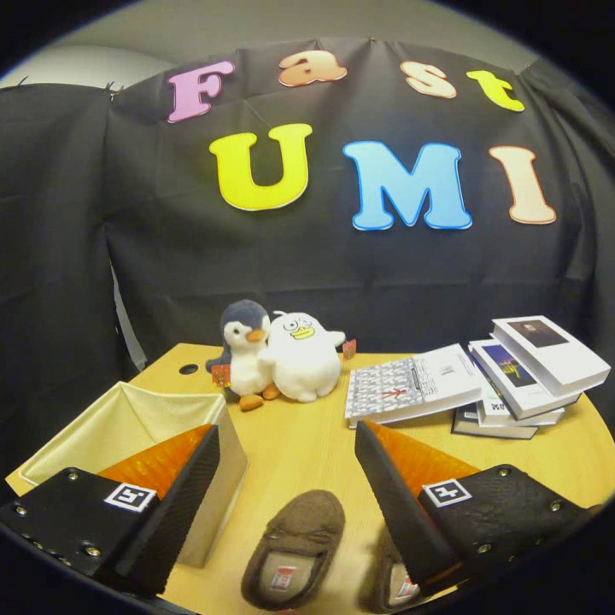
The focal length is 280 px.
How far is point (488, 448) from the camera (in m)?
0.321
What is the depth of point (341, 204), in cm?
70.2
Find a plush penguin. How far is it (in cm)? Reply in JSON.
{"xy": [243, 323], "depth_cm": 51.8}
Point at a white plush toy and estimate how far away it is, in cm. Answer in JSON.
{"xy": [300, 353], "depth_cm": 53.0}
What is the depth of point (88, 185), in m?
0.726
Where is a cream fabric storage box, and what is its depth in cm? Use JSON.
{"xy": [137, 417], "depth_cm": 37.2}
